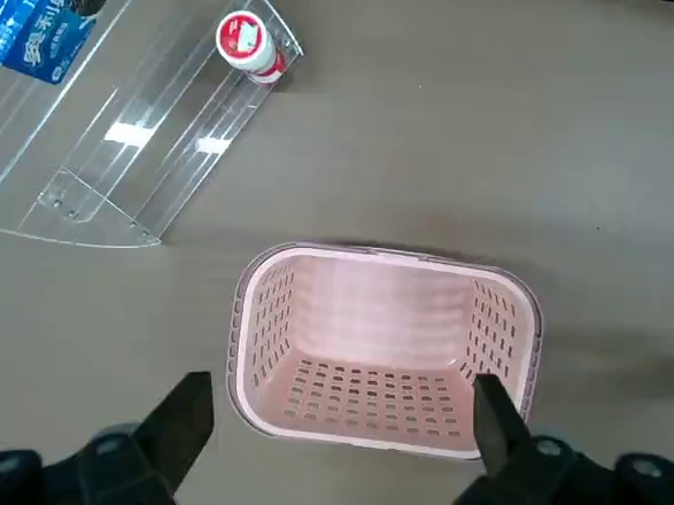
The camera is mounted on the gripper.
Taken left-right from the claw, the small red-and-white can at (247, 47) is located 123 millimetres left.
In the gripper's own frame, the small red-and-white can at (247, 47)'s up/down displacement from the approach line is 205 millimetres up.
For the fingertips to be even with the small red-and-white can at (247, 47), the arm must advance 326 millimetres.
